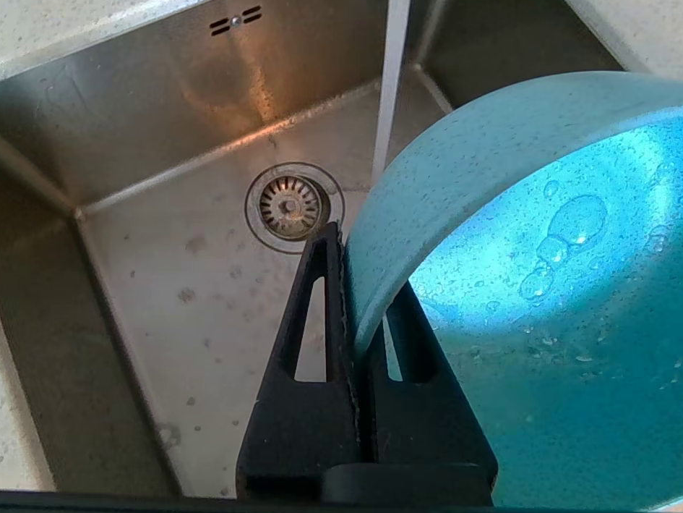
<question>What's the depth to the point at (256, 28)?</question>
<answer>Roughly 45.3 cm.</answer>
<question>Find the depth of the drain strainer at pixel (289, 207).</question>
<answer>Estimated at 57.9 cm.</answer>
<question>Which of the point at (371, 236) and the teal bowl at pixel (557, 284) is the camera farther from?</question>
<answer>The teal bowl at pixel (557, 284) is deeper.</answer>
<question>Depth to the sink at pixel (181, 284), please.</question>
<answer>Its depth is about 52.8 cm.</answer>
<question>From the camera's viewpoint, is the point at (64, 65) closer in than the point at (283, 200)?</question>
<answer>yes</answer>
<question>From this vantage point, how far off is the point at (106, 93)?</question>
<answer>Looks like 41.9 cm.</answer>
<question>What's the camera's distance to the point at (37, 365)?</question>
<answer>Roughly 30.8 cm from the viewpoint.</answer>
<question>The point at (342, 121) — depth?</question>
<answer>It's 62.4 cm away.</answer>
